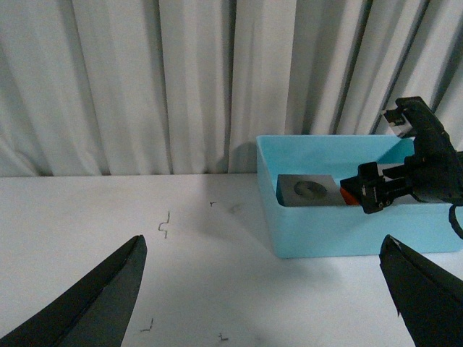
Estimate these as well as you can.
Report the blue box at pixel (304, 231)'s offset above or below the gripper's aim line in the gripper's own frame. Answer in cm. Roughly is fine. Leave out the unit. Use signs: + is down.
19
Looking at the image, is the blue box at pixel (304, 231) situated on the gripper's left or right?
right
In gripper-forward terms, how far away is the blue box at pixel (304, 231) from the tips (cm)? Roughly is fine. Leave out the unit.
23
